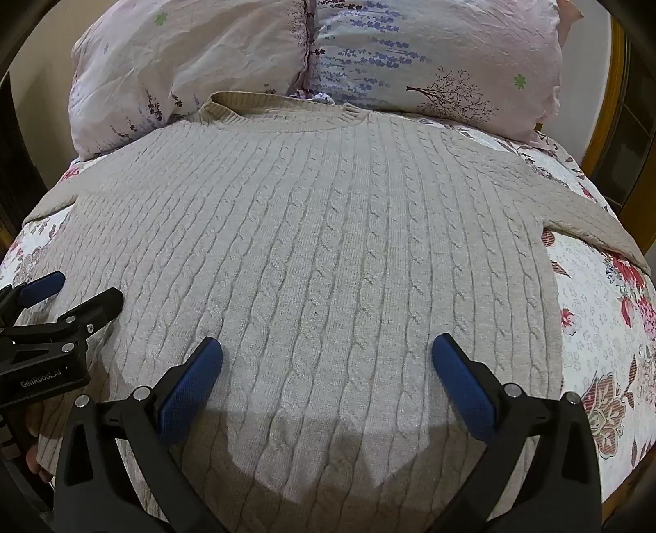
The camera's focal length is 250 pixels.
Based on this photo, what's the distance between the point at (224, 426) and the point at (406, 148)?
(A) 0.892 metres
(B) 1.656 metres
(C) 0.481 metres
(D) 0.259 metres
D

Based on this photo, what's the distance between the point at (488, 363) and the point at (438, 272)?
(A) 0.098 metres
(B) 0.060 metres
B

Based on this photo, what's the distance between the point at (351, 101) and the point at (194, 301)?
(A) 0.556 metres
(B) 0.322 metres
B

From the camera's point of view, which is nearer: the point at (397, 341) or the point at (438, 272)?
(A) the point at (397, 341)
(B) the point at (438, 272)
A

